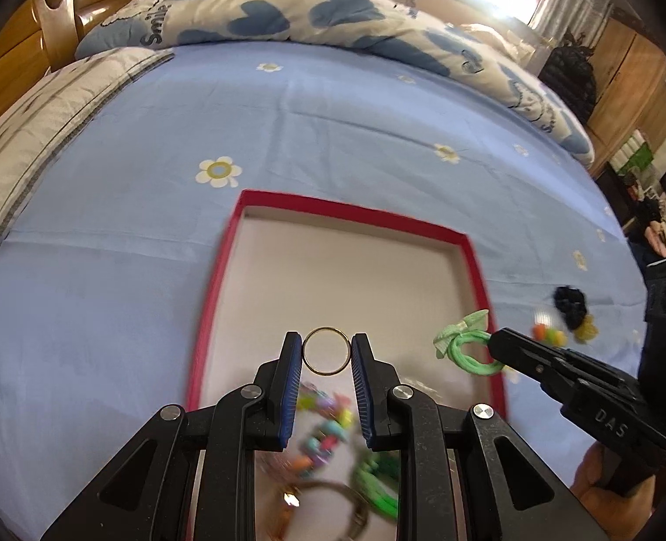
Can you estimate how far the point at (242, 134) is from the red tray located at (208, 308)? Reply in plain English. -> The distance is about 0.221 meters.
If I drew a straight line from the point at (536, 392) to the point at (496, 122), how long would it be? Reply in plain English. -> roughly 0.665 meters
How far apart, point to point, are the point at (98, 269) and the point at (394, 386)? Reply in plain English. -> Around 0.229 meters.
